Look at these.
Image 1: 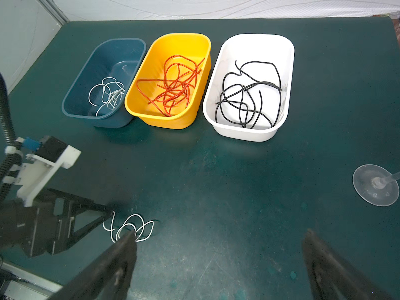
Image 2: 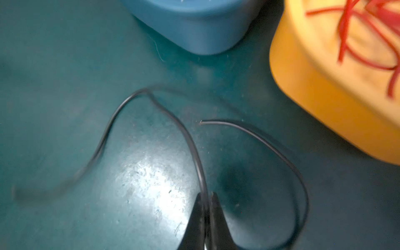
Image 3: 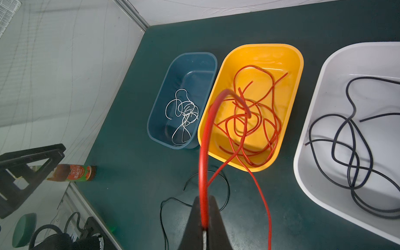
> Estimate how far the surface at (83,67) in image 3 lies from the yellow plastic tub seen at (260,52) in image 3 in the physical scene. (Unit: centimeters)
Just about 64.3 cm.
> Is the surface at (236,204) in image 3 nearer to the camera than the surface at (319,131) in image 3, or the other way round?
I'd say the surface at (319,131) in image 3.
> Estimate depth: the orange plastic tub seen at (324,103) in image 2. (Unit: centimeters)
I'd say 9.0 cm.
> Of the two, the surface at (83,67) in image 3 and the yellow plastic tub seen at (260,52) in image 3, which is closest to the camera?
The nearer one is the yellow plastic tub seen at (260,52) in image 3.
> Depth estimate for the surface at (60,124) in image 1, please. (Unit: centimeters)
51.8 cm from the camera.
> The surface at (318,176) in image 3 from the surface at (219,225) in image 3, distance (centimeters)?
Roughly 26.8 cm in a straight line.
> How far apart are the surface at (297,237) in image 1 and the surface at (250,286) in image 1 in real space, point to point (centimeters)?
Just about 10.5 cm.
